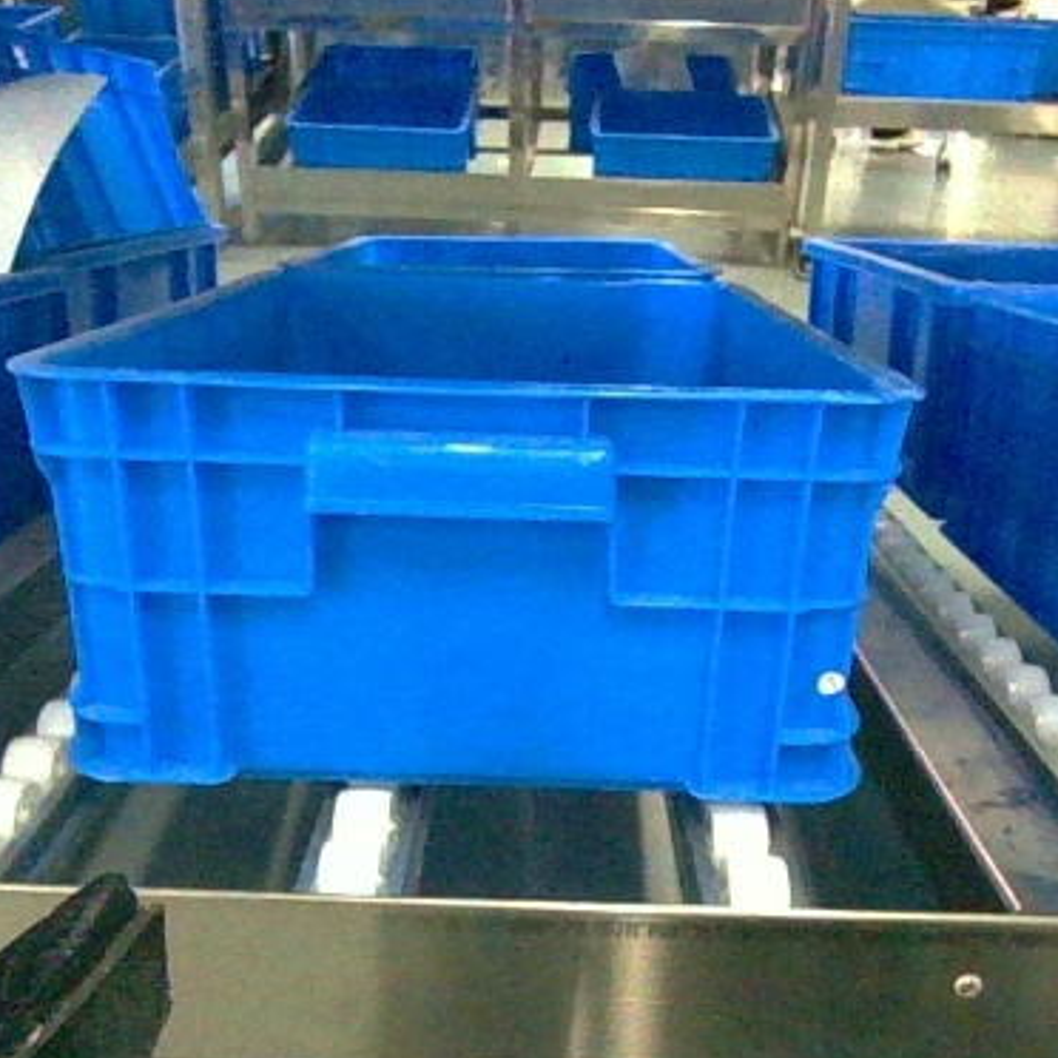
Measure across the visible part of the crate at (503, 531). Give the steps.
Actual span ≈ 29.0 cm
Edge pixels: (56, 519), (870, 541)
Span in pixels = √((870 - 56)² + (541 - 519)²) = 814 px
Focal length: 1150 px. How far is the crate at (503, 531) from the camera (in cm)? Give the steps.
Distance from the camera = focal length × actual span / span in pixels = 1150 × 29.0 / 814 = 41.0 cm
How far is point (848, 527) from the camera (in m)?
0.404
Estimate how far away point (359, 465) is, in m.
0.379
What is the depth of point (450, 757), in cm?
44.4
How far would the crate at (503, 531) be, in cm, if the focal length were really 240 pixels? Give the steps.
Distance from the camera = focal length × actual span / span in pixels = 240 × 29.0 / 814 = 8.6 cm
